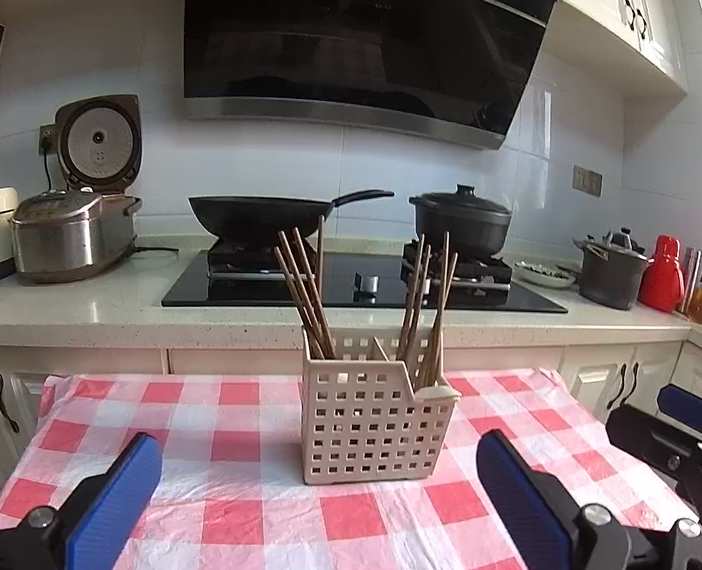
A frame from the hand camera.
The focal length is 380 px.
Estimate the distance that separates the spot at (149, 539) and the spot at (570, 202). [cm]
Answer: The estimated distance from the spot at (570, 202) to the spot at (149, 539) is 156.2 cm.
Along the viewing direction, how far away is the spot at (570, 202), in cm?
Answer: From the viewpoint of this photo, the spot at (570, 202) is 128.9 cm away.
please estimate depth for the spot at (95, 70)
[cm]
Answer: The estimated depth of the spot at (95, 70) from the camera is 81.7 cm.
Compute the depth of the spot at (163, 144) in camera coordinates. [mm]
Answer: From the lens, the spot at (163, 144) is about 939 mm away.
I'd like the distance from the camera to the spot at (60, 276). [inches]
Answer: The distance from the camera to the spot at (60, 276) is 24.4 in.
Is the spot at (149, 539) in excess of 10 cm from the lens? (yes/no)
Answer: yes
